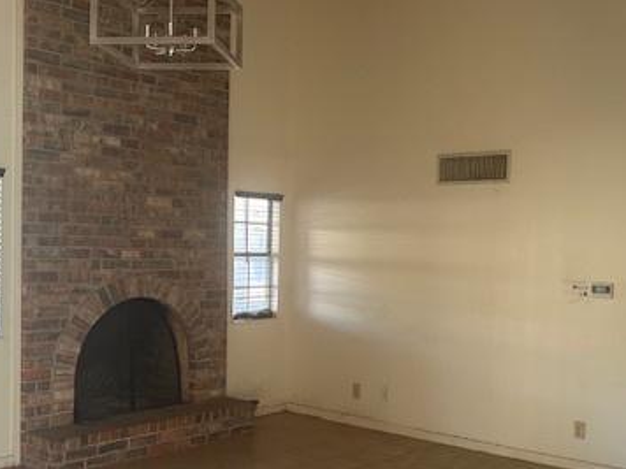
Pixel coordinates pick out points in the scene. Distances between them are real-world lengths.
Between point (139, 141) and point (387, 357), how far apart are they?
2.66m

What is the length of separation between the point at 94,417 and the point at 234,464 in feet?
3.91

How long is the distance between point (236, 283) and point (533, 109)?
114 inches

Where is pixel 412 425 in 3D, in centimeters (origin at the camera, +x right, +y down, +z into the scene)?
(81, 157, 649)

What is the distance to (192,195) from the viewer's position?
21.4 feet

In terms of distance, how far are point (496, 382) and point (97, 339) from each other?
306 cm

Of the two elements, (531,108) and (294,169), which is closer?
(531,108)

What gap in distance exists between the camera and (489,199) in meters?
6.05

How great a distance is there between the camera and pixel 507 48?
598cm

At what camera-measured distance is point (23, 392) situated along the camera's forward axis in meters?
5.41

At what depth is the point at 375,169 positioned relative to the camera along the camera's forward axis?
6.80 meters

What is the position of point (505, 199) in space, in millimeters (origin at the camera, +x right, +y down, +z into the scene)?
(1424, -257, 5963)

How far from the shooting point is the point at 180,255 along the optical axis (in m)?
6.43

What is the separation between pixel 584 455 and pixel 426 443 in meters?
1.25

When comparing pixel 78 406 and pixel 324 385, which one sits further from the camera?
pixel 324 385

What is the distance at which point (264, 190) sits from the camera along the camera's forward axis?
720 cm

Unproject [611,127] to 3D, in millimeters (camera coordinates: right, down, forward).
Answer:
(2008, -719, 5459)

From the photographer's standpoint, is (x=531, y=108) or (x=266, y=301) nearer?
(x=531, y=108)

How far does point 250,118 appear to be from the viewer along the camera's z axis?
7070 mm

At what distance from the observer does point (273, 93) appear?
7246 millimetres

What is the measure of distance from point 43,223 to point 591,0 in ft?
13.3
